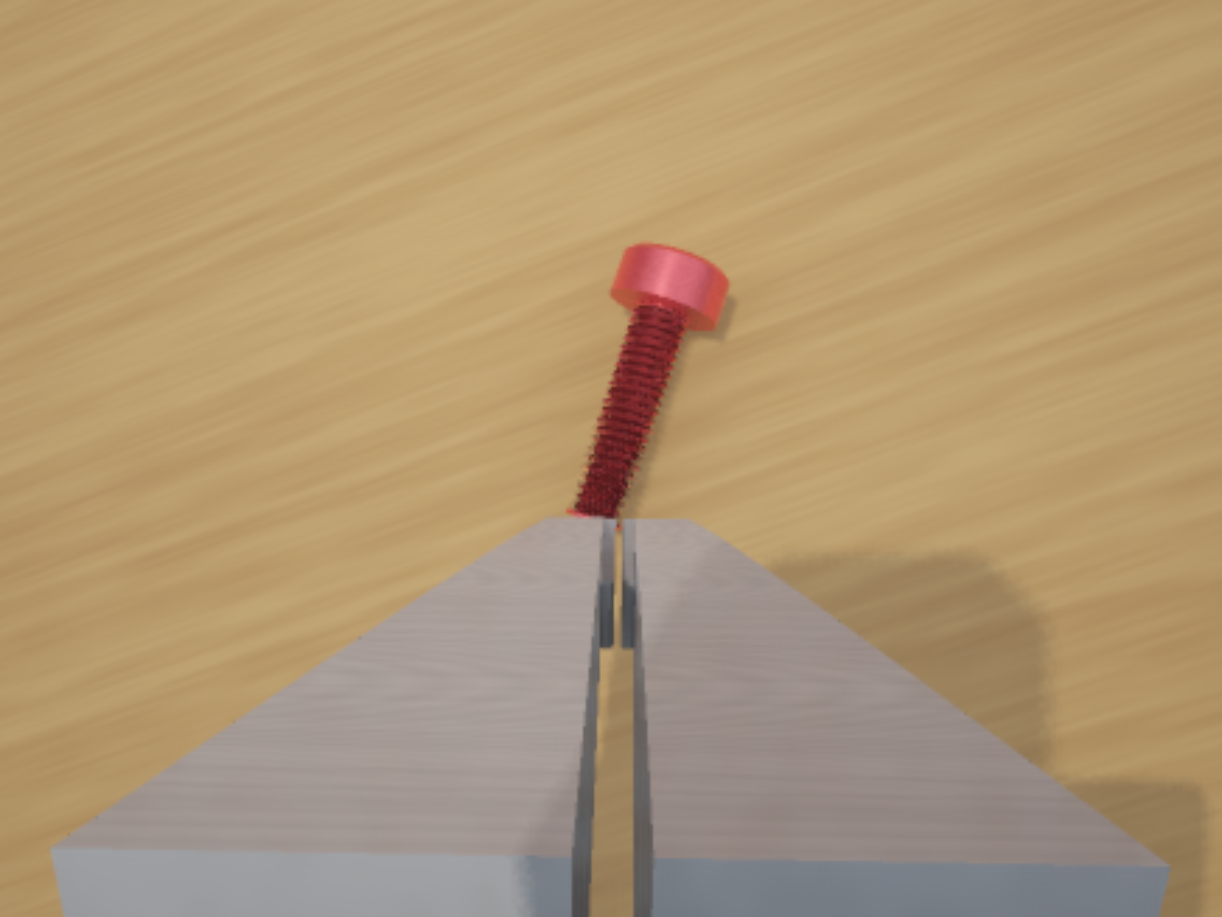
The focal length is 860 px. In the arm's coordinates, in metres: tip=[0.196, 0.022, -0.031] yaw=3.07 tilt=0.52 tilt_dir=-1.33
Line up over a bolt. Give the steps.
Bolt: at (643, 365)
Going straight down, the gripper lands at: (657, 551)
Gap right in the image ≈ -0.001 m
Gap up in the image ≈ 0.030 m
Image right, in the arm's axes = (cos(yaw), sin(yaw)) = (cos(3.07), sin(3.07)) = (-0.997, 0.072)
Image up, in the arm's axes = (-sin(yaw), cos(yaw)) = (-0.072, -0.997)
Move = gap right × image right + gap up × image up = -0.001 × (-0.997, 0.072) + 0.030 × (-0.072, -0.997) = (-0.001, -0.030) m
Goal = tip + move = (0.196, 0.022) + (-0.001, -0.030) = (0.195, -0.008) m
Length of the move = √((-0.001)² + (-0.030)²) = 0.030 m
Lined up before moving (within 0.02 m)? 0.030 ≥ 0.02, so no
